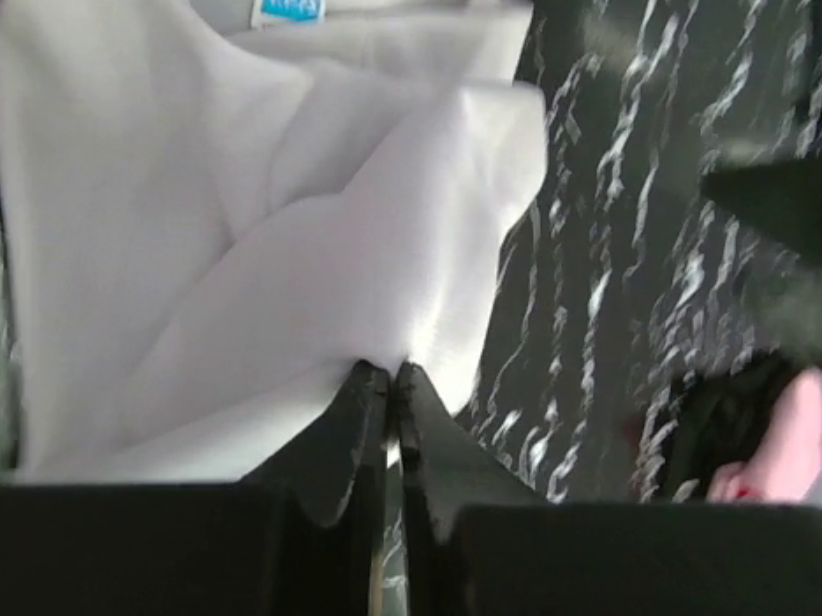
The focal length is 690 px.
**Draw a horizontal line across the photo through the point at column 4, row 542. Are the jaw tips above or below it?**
above

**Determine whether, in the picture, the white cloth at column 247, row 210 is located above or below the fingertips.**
above

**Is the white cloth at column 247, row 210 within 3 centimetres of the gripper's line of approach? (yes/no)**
no

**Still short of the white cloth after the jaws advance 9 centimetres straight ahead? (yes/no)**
no

